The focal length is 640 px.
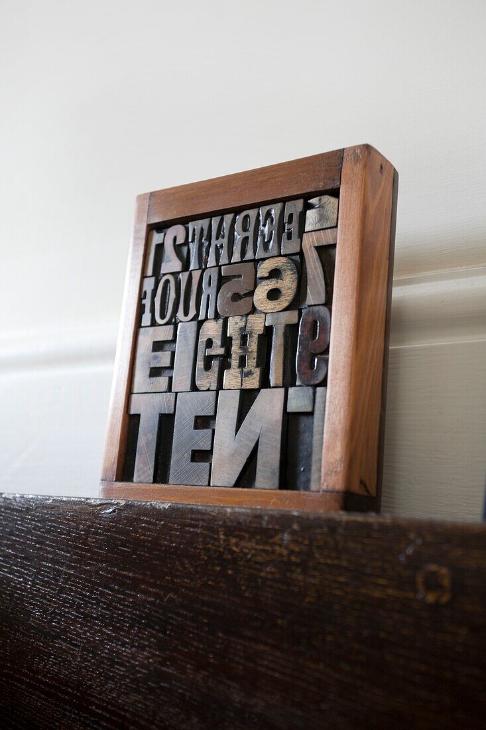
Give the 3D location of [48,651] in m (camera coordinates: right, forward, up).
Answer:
(-0.11, 0.36, -0.16)

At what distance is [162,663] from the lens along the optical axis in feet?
1.01

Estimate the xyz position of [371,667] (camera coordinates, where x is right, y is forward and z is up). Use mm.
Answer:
(49, 244, -114)

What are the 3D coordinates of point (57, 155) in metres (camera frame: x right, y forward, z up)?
(-0.21, 0.73, 0.24)

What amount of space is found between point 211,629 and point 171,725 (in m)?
0.05

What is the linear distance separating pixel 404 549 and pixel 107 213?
0.52 meters

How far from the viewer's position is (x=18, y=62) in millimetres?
795

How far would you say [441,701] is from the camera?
228mm

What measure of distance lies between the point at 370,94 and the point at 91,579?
416mm

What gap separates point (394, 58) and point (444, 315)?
0.72 feet

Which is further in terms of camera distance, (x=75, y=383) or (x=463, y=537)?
(x=75, y=383)

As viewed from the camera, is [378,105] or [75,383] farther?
[75,383]

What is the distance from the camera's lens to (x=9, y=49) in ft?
2.66

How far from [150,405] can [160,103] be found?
37cm

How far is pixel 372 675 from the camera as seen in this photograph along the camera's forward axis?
9.6 inches

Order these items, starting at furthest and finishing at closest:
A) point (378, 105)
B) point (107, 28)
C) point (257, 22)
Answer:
point (107, 28)
point (257, 22)
point (378, 105)

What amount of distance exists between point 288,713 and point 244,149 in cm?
47

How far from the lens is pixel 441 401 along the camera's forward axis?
0.42 m

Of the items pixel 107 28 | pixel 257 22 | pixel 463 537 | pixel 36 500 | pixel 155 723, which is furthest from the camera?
pixel 107 28

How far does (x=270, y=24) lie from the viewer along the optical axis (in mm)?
595

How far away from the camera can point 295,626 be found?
266 millimetres

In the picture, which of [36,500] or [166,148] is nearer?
[36,500]

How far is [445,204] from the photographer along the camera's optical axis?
18.1 inches
